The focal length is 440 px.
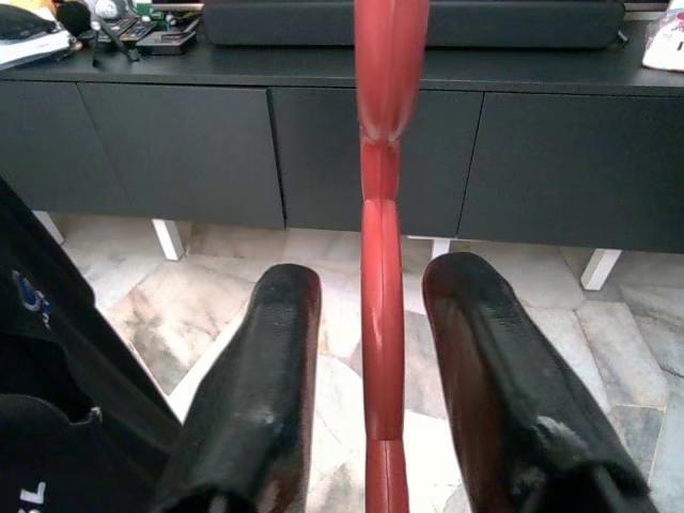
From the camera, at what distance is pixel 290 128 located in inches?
33.57

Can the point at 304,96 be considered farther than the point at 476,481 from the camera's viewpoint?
Yes

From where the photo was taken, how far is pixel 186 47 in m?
0.919

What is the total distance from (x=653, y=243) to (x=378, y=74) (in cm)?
102.4

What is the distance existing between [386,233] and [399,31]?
4.2cm

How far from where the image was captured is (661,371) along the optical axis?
95.0 cm

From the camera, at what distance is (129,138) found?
92.3cm

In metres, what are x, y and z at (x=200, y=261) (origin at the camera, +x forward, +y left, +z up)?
(1.176, 0.396, -0.016)

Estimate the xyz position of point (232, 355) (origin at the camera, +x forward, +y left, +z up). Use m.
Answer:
(0.079, 0.021, -0.018)

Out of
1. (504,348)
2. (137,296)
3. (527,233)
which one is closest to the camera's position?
(504,348)

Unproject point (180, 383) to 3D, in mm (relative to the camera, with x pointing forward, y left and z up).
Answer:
(919, 353, -271)

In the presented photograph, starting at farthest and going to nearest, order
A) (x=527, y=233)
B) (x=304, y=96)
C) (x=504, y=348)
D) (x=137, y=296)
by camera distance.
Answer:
(x=137, y=296)
(x=527, y=233)
(x=304, y=96)
(x=504, y=348)

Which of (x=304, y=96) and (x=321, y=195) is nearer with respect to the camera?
(x=304, y=96)

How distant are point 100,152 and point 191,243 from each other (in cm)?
34.8

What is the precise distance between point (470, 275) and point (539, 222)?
35.34 inches

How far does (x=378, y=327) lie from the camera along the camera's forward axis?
9.6cm

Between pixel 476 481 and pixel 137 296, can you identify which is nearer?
pixel 476 481

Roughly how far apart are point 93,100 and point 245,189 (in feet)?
1.137

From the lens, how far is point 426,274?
4.33 inches

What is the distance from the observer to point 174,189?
0.996m

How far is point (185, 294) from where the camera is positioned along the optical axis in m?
1.090

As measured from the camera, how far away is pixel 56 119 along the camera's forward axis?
92.1 centimetres

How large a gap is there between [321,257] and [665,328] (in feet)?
2.833
